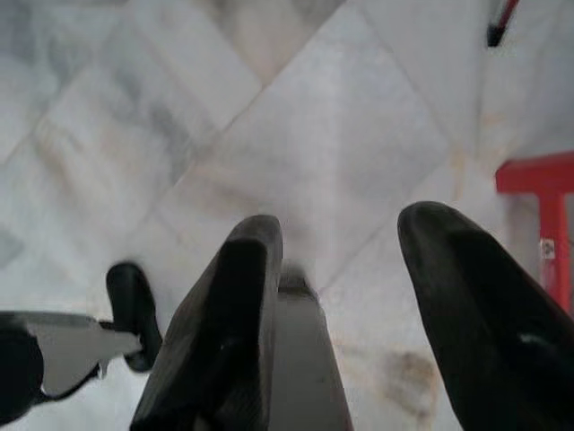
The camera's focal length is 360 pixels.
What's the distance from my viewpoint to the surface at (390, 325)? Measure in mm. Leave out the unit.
637
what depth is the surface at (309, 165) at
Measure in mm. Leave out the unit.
649
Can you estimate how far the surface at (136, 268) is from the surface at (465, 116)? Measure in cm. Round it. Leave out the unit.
65
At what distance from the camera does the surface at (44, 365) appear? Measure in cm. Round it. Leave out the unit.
37
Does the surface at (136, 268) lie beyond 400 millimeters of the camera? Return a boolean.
true
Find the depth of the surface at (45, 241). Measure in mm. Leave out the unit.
659
